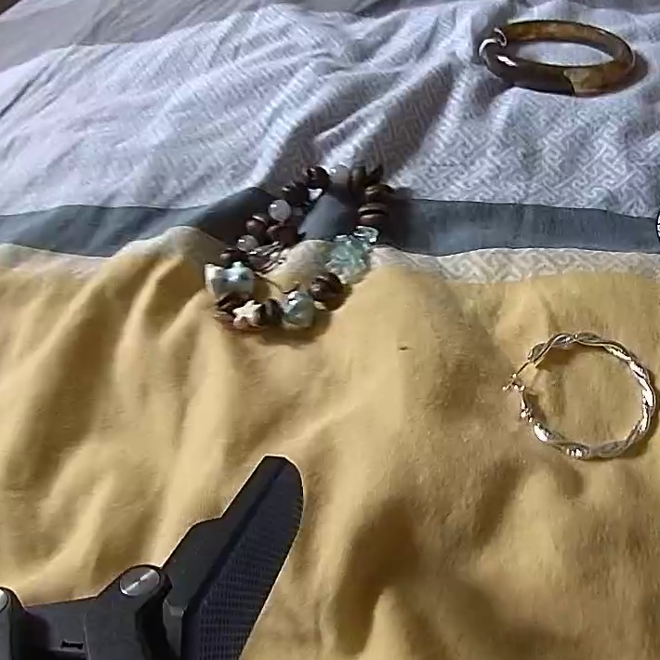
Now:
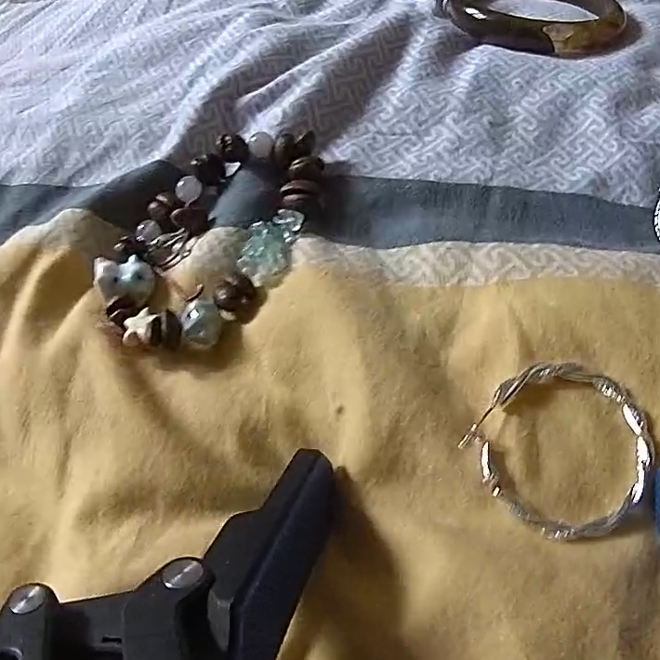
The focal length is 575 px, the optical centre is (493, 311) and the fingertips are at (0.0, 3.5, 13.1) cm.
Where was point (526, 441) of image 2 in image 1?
[554, 387]
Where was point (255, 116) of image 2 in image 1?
[329, 152]
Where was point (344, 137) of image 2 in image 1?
[405, 168]
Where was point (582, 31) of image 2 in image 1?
[596, 72]
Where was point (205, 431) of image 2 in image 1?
[300, 388]
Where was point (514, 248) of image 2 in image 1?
[544, 252]
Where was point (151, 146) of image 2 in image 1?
[241, 175]
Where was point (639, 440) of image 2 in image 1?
[643, 389]
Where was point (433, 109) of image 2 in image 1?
[476, 144]
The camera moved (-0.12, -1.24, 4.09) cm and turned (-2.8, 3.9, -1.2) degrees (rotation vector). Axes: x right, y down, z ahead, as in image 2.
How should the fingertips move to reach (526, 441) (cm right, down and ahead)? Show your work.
Same point in image 1: (554, 387)
Lens distortion: small
Corrected for the turn = (554, 387) rotated by (2.8, -3.9, 1.2) degrees = (513, 359)
Disparity in y = 359 − 441 = -82 px
Pixels from centre = 359 − 311 = 48 px
Depth = (focal length × move down − pixels from centre × move ahead) ÷ disparity = (575 × (-1.24) − 48 × 4.09) ÷ (-82) = (-713 − 196.32) ÷ (-82) = -909.32 ÷ (-82) = 11.1 cm
Right of the camera = (x − centre x) × depth ÷ focal length = (526 − 493) × 11.1 ÷ 575 = 0.6 cm
Down from the camera = (y − centre y) × depth ÷ focal length = (441 − 311) × 11.1 ÷ 575 = 2.5 cm
From the fingertips = (right, down, depth) − fingertips = (0.6, 2.5, 11.1) − (0.0, 3.5, 13.1) = (0.6, -1.0, -2.0) cm
Between the fingers? maybe
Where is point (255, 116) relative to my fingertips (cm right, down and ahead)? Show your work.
Same point in image 1: (329, 152)
Lens distortion: too large to triangulate
Depth ≈ 16.8 cm
Right of the camera ≈ -7.8 cm
Down from the camera ≈ -6.4 cm
From the fingertips = (right, down, depth) − fingertips = (-7.8, -6.4, 16.8) − (0.0, 3.5, 13.1) = (-7.8, -9.9, 3.7) cm
Between the fingers? no
